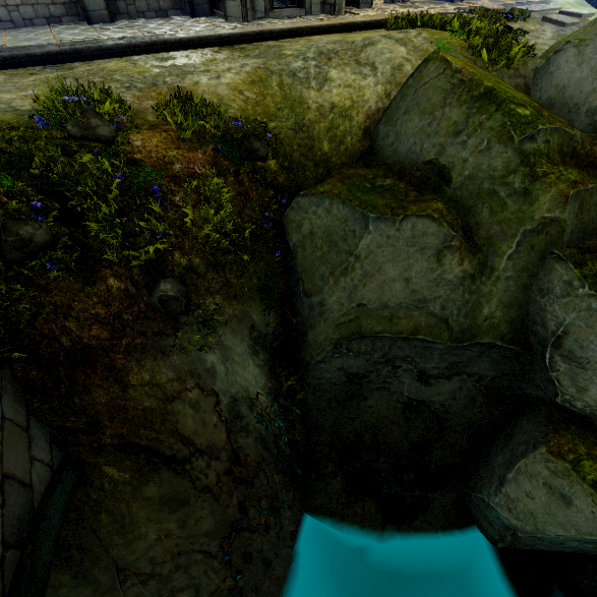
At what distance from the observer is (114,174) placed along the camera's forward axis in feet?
17.9

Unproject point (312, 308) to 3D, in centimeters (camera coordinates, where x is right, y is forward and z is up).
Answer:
(30, 684, -22)

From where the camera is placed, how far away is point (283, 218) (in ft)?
22.4

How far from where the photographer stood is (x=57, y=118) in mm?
5262

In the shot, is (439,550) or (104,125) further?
(439,550)

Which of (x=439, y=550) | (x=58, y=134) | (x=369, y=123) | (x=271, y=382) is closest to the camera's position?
(x=58, y=134)

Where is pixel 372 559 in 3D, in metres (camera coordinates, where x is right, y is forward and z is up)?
(2.05, 8.88, -7.22)

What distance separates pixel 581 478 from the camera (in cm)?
495

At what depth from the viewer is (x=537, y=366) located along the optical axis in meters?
5.67

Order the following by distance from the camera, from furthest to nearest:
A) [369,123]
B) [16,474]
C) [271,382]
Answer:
1. [369,123]
2. [271,382]
3. [16,474]

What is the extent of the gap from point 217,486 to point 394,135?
8.06 m

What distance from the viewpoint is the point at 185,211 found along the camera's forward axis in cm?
550

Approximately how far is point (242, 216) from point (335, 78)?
4269 mm

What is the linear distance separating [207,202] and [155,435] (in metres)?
4.28

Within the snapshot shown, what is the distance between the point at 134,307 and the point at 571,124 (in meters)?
8.46

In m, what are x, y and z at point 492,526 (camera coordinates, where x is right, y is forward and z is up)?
(4.26, 7.03, -5.00)

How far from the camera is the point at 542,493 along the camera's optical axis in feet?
17.7

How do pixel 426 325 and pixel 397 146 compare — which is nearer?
pixel 426 325

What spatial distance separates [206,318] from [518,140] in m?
5.96

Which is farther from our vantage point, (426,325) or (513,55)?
(513,55)

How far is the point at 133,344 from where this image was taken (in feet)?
17.4

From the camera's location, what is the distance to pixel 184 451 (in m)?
5.91

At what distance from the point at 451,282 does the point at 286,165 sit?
13.9 ft
